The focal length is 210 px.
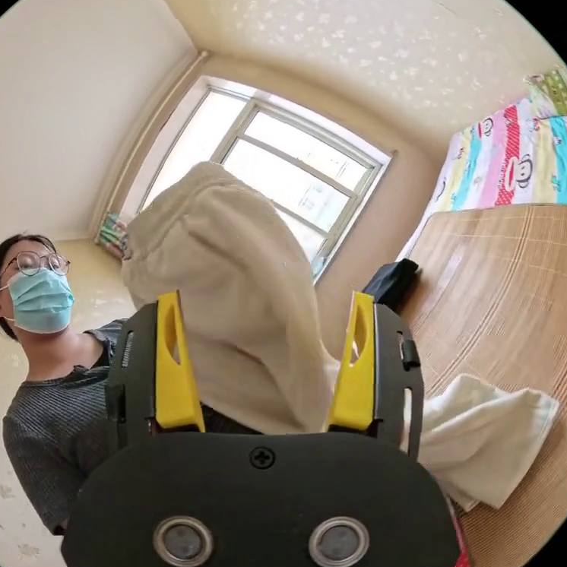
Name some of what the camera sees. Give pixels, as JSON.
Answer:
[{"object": "patterned blanket", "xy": [527, 165]}, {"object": "white pants", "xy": [239, 317]}, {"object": "woven mat", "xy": [542, 302]}]

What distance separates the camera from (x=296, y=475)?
0.038m

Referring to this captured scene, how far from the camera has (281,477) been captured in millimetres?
38

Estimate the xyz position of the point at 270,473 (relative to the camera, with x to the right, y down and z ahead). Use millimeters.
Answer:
(-2, 45, 39)

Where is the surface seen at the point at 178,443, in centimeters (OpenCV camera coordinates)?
(-2.7, 4.1, 4.1)

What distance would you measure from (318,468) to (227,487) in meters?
0.023

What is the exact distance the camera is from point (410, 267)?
69.1 centimetres

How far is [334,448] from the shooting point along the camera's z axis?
0.146 feet

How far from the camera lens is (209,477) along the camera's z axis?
3.6cm

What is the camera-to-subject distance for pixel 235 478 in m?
0.037

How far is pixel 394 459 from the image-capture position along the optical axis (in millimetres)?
41

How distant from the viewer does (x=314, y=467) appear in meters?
0.040
